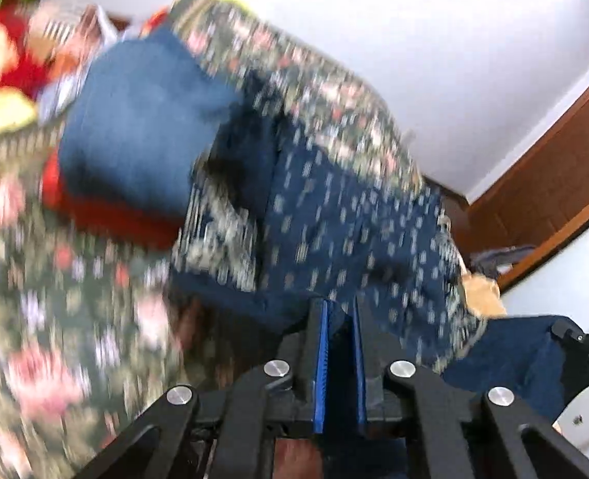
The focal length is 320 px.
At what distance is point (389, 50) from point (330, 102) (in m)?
1.00

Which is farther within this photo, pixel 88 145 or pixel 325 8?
pixel 325 8

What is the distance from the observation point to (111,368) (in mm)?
205

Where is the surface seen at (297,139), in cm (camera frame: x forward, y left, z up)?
(36.3, -0.2, 11.8)

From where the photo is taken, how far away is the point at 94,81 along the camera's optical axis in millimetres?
232

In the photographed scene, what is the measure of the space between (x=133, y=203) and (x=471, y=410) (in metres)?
0.29

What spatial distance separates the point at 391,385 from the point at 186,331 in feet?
0.79

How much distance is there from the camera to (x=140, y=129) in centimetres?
25.0

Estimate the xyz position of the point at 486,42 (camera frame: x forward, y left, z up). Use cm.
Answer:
(124.0, -100.1, 107.7)

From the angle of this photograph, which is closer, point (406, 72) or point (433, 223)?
point (433, 223)

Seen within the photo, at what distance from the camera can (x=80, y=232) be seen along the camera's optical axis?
10.25 inches

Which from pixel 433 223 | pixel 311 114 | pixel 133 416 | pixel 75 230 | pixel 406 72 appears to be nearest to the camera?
pixel 133 416

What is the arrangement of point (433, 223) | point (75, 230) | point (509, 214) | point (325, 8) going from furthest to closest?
point (509, 214), point (325, 8), point (433, 223), point (75, 230)

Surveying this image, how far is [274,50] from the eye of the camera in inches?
25.13

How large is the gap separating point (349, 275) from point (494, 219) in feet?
6.88

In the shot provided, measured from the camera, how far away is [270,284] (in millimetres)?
290

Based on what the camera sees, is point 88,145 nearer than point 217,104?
Yes

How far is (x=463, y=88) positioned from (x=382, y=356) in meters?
1.91

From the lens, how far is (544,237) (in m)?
1.54

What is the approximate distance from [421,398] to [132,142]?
27.4cm

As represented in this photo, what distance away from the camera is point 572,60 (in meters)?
1.22

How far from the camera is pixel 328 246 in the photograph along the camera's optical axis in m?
0.33

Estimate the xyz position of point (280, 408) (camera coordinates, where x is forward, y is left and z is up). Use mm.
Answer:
(73, 5, -43)
